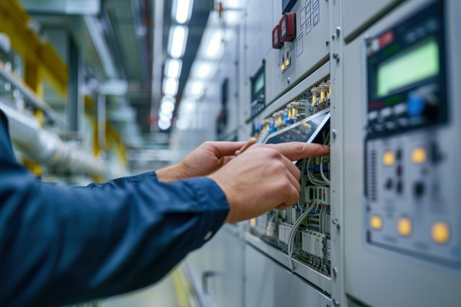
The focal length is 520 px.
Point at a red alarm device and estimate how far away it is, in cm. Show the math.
Location: (287, 27)
Edge pixels: (286, 41), (289, 13)
Span in pixels = sqrt((289 - 286)^2 + (41 - 13)^2) = 28 px
Physical span ≈ 6.2 cm
Distance = focal length * physical span / span in pixels = 520 * 6.2 / 28 = 115.1 cm
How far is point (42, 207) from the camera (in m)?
0.74
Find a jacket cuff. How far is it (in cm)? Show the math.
Location: (209, 207)
Edge pixels: (206, 177), (211, 236)
Span in pixels = sqrt((211 - 206)^2 + (236 - 177)^2) = 59 px
Physical span ≈ 9.3 cm
Distance = focal length * physical span / span in pixels = 520 * 9.3 / 59 = 82.0 cm
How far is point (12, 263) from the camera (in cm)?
72.4
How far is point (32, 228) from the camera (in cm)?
72.7
